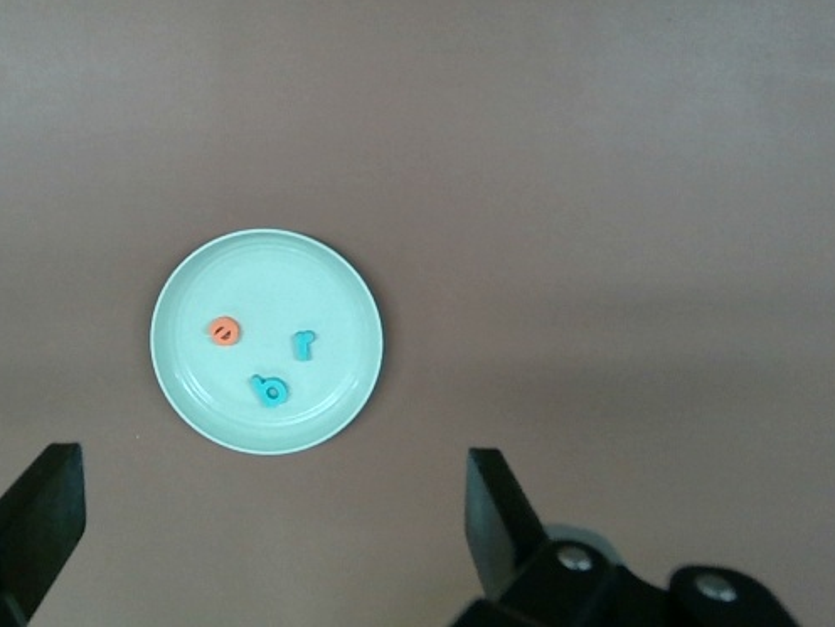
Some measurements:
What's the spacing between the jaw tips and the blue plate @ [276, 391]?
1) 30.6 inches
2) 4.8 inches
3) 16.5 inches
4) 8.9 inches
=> 3)
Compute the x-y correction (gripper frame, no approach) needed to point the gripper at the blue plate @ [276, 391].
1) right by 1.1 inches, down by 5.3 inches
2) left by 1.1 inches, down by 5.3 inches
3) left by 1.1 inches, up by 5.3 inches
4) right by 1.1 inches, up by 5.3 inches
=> 2)
